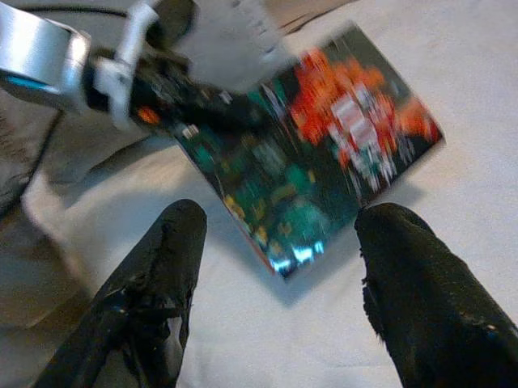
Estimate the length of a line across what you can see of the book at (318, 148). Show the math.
Actual size ~ 13.8 cm
Opposite edges: (269, 79), (360, 206)
Apparent size = sqrt((360 - 269)**2 + (206 - 79)**2) = 156 px
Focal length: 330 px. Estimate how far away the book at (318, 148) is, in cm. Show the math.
Depth = focal length * actual size / apparent size = 330 * 13.8 / 156 = 29.2 cm
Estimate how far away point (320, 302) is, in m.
0.291
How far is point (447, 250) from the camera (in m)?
0.073
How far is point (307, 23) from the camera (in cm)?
72.4
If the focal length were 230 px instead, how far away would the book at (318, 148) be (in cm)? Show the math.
Depth = focal length * actual size / apparent size = 230 * 13.8 / 156 = 20.3 cm
